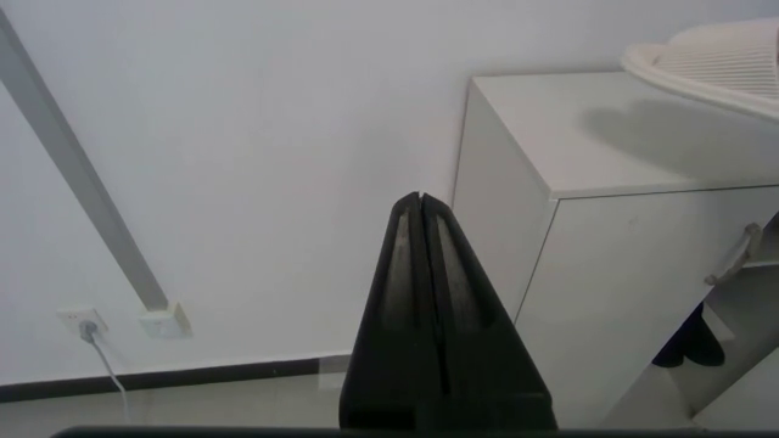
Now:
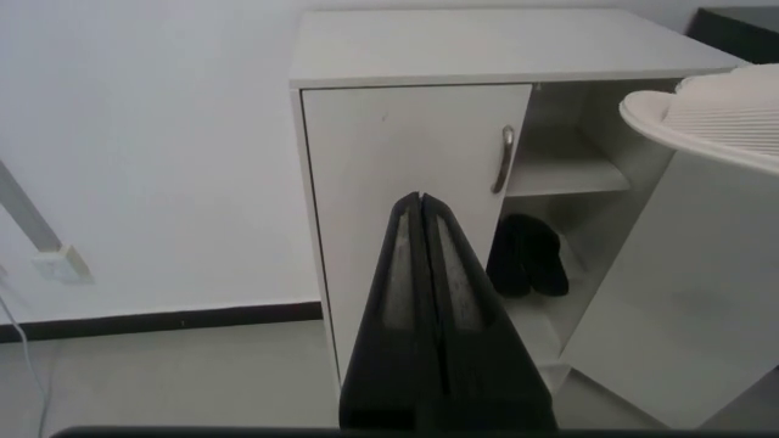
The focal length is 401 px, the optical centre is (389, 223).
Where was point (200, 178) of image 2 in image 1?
[323, 237]
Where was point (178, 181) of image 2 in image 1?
[300, 241]
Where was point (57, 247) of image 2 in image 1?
[165, 306]
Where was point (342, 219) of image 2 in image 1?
[549, 315]
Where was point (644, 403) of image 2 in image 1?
out of view
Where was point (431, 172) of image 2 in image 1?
[657, 269]
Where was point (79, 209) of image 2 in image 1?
[194, 271]
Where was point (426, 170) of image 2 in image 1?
[653, 268]
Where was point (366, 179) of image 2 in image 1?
[592, 280]
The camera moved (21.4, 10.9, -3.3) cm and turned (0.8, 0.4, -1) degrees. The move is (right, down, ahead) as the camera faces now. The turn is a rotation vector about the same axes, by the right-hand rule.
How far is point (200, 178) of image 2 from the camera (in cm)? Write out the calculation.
In image 1: (323, 237)
Lens distortion: small
Without the rotation = (323, 237) rotated by (-0.8, -0.4, 1) degrees = (320, 241)
Parallax in x = 320 − 200 = 120 px
Pixels from centre = 320 − 389 = -69 px
Depth = (focal length × move right − pixels from centre × move ahead) ÷ parallax = (401 × 21.4 − (-69) × (-3.3)) ÷ 120 = (8581.4 − 227.7) ÷ 120 = 8353.7 ÷ 120 = 69.6 cm
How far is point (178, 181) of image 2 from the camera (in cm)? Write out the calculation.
In image 1: (300, 241)
Lens distortion: small
Without the rotation = (300, 241) rotated by (-0.8, -0.4, 1) degrees = (297, 245)
Parallax in x = 297 − 178 = 119 px
Pixels from centre = 297 − 389 = -92 px
Depth = (focal length × move right − pixels from centre × move ahead) ÷ parallax = (401 × 21.4 − (-92) × (-3.3)) ÷ 119 = (8581.4 − 303.6) ÷ 119 = 8277.8 ÷ 119 = 69.6 cm
